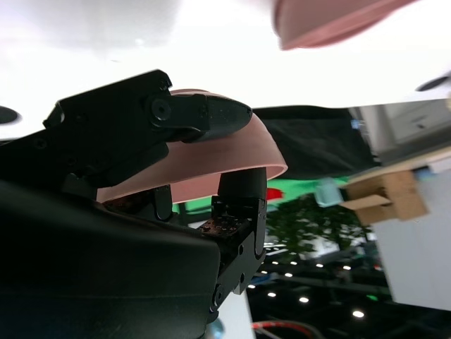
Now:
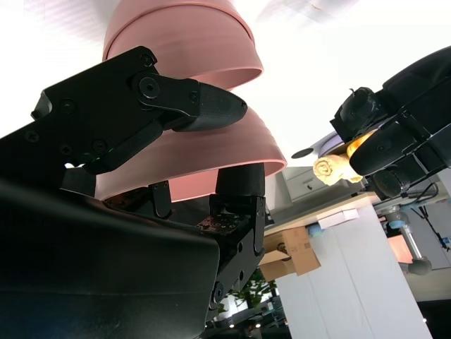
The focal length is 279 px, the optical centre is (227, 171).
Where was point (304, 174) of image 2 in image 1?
[417, 111]
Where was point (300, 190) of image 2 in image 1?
[408, 130]
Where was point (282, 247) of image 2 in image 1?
[383, 192]
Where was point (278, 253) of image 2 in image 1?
[378, 198]
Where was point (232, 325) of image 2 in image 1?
[319, 265]
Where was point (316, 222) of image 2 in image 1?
[426, 166]
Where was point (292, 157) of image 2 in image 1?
[417, 89]
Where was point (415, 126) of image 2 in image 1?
out of view
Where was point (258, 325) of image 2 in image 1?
[346, 267]
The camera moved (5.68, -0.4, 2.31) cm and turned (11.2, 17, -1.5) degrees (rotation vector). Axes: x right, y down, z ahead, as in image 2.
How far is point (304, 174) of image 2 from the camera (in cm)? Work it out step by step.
In image 1: (417, 111)
Lens distortion: small
Corrected for the turn = (417, 111) rotated by (-11.2, -17, 1.5) degrees = (312, 174)
Shift in x = 312 - 304 = 8 px, too small to triangulate
Depth ~ 186.2 cm
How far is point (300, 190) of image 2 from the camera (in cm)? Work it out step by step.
In image 1: (408, 130)
Lens distortion: small
Corrected for the turn = (408, 130) rotated by (-11.2, -17, 1.5) degrees = (306, 190)
Shift in x = 306 - 300 = 6 px, too small to triangulate
Depth ~ 187.6 cm
